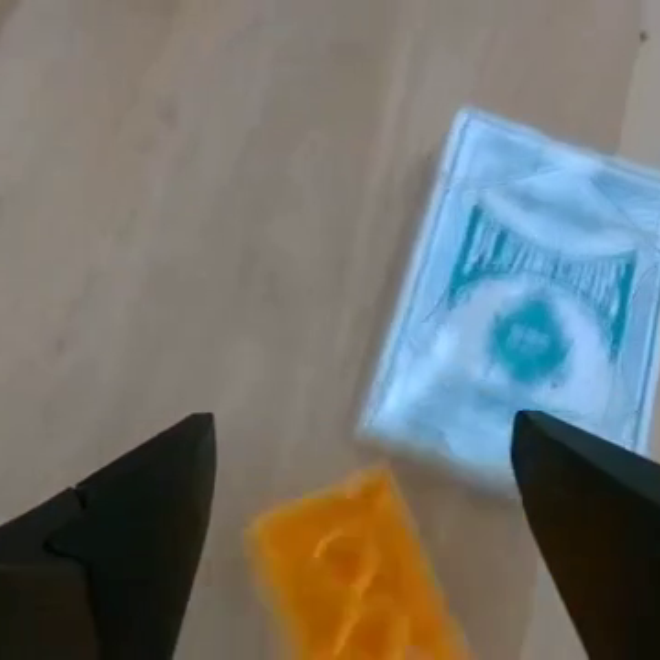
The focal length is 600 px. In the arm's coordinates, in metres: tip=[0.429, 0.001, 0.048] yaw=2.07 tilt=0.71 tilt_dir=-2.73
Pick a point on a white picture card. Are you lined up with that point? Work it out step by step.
White picture card: pixel (534, 330)
Where the gripper would land, going straight down: (335, 464)
Error right in the picture: about 0.044 m
Error up in the picture: about 0.028 m
Picture right, in the arm's axes = (cos(yaw), sin(yaw)) = (cos(2.07), sin(2.07)) = (-0.479, 0.878)
Picture up, in the arm's axes = (-sin(yaw), cos(yaw)) = (-0.878, -0.479)
Move = error right * picture right + error up * picture up = 0.044 * (-0.479, 0.878) + 0.028 * (-0.878, -0.479) = (-0.046, 0.025) m
Target = tip + move = (0.429, 0.001) + (-0.046, 0.025) = (0.383, 0.026) m
Length of the move = sqrt((-0.046)^2 + 0.025^2) = 0.052 m
Lined up (within 0.02 m)? 0.052 >= 0.02, so no
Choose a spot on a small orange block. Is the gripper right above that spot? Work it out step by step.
Small orange block: pixel (362, 569)
Where the gripper would land, going straight down: (335, 464)
Error right in the picture: about 0.002 m
Error up in the picture: about -0.024 m
Picture right, in the arm's axes = (cos(yaw), sin(yaw)) = (cos(2.07), sin(2.07)) = (-0.479, 0.878)
Picture up, in the arm's axes = (-sin(yaw), cos(yaw)) = (-0.878, -0.479)
Move = error right * picture right + error up * picture up = 0.002 * (-0.479, 0.878) + (-0.024) * (-0.878, -0.479) = (0.020, 0.013) m
Target = tip + move = (0.429, 0.001) + (0.020, 0.013) = (0.449, 0.014) m
Length of the move = sqrt(0.020^2 + 0.013^2) = 0.024 m
Lined up (within 0.02 m)? 0.024 >= 0.02, so no
